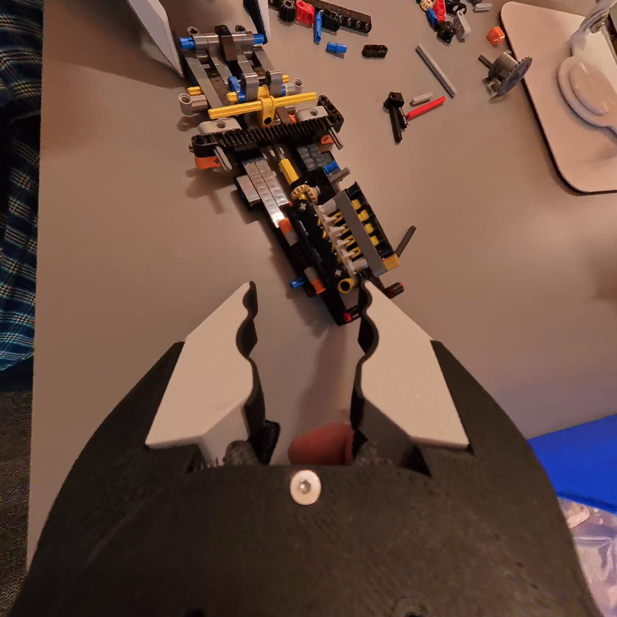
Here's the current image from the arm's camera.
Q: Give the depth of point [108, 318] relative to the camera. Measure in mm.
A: 136
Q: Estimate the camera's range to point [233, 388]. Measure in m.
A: 0.073
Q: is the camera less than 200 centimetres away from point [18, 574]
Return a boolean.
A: true
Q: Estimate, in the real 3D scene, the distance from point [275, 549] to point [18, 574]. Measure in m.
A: 1.120
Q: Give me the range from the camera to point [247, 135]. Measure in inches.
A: 6.0
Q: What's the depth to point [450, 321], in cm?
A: 19.0
